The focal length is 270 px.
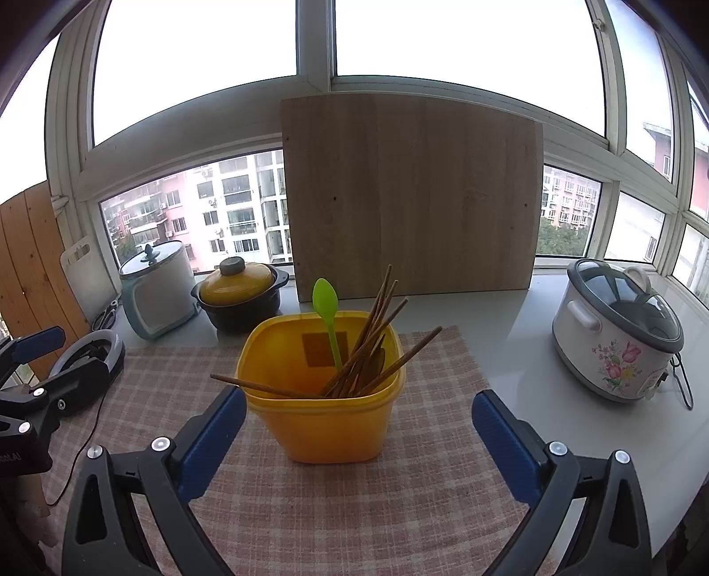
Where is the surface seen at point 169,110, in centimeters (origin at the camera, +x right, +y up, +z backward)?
(-40.0, 42.1, -35.9)

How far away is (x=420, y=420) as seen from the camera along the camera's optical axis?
0.32 metres

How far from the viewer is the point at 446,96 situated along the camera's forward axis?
1.421 feet

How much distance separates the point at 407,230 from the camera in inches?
19.95

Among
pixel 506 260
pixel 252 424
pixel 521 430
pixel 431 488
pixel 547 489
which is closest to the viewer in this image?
pixel 547 489

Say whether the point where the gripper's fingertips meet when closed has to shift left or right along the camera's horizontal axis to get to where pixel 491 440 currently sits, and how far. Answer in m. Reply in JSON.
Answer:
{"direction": "right", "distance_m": 0.051}

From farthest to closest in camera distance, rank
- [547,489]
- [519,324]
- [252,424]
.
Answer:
[519,324], [252,424], [547,489]

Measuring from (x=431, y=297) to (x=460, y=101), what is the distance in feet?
1.38

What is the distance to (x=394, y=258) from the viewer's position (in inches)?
20.99

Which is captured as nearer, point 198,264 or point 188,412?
point 188,412

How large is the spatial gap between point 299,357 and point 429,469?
0.20 m

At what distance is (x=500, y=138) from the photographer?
1.383 ft

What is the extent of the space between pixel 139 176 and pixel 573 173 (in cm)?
116.0

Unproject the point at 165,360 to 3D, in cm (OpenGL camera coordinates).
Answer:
(-35.6, -9.6, -41.1)

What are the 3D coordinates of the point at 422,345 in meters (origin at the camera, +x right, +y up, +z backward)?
(0.047, -0.027, -0.190)

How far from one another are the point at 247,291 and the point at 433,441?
371mm

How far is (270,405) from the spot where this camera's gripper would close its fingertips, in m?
0.09

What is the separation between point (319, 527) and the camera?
21.1 cm

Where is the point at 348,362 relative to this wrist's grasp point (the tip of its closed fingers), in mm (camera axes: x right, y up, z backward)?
(-9, -16, -132)

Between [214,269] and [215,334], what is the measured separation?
252 mm

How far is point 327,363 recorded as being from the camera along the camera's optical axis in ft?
1.03

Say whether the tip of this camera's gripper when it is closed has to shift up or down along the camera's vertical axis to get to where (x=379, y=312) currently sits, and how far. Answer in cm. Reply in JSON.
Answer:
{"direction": "up", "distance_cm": 3.2}

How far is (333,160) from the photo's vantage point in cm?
43.7

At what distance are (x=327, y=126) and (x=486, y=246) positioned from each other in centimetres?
40.2

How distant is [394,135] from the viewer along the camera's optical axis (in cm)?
42.0

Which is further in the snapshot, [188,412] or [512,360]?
[512,360]

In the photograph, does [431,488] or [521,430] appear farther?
[431,488]
